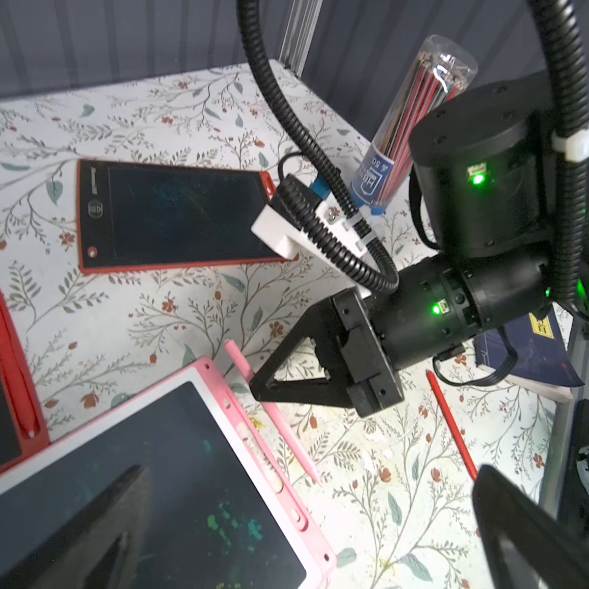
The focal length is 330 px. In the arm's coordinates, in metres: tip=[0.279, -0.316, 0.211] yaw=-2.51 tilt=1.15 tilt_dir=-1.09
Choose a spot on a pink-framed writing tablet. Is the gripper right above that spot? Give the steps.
Pink-framed writing tablet: pixel (203, 492)
Spot straight below the gripper: (225, 531)
Error right in the picture ≈ -0.019 m
Error up in the picture ≈ 0.023 m
Picture right, in the arm's axes = (cos(yaw), sin(yaw)) = (cos(-2.51), sin(-2.51)) = (-0.807, -0.590)
Picture up, in the arm's axes = (-sin(yaw), cos(yaw)) = (0.590, -0.807)
Move = error right · picture right + error up · picture up = -0.019 · (-0.807, -0.590) + 0.023 · (0.590, -0.807) = (0.029, -0.007) m
New position = tip + move = (0.279, -0.316) + (0.029, -0.007) = (0.308, -0.323) m
Length of the move = √(0.029² + (-0.007)²) = 0.030 m
Lined up (within 0.02 m)? 0.030 ≥ 0.02, so no
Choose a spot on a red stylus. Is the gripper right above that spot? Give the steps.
Red stylus: pixel (433, 379)
Spot straight below the gripper: (225, 531)
Error right in the picture ≈ 0.212 m
Error up in the picture ≈ 0.139 m
Picture right, in the arm's axes = (cos(yaw), sin(yaw)) = (cos(-2.51), sin(-2.51)) = (-0.807, -0.590)
Picture up, in the arm's axes = (-sin(yaw), cos(yaw)) = (0.590, -0.807)
Move = error right · picture right + error up · picture up = 0.212 · (-0.807, -0.590) + 0.139 · (0.590, -0.807) = (-0.089, -0.237) m
New position = tip + move = (0.279, -0.316) + (-0.089, -0.237) = (0.190, -0.553) m
Length of the move = √((-0.089)² + (-0.237)²) = 0.253 m
Lined up (within 0.02 m)? 0.253 ≥ 0.02, so no
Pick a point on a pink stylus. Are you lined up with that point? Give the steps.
Pink stylus: pixel (292, 440)
Spot straight below the gripper: (225, 531)
Error right in the picture ≈ 0.038 m
Error up in the picture ≈ 0.053 m
Picture right, in the arm's axes = (cos(yaw), sin(yaw)) = (cos(-2.51), sin(-2.51)) = (-0.807, -0.590)
Picture up, in the arm's axes = (-sin(yaw), cos(yaw)) = (0.590, -0.807)
Move = error right · picture right + error up · picture up = 0.038 · (-0.807, -0.590) + 0.053 · (0.590, -0.807) = (0.001, -0.065) m
New position = tip + move = (0.279, -0.316) + (0.001, -0.065) = (0.280, -0.381) m
Length of the move = √(0.001² + (-0.065)²) = 0.065 m
Lined up (within 0.02 m)? 0.065 ≥ 0.02, so no
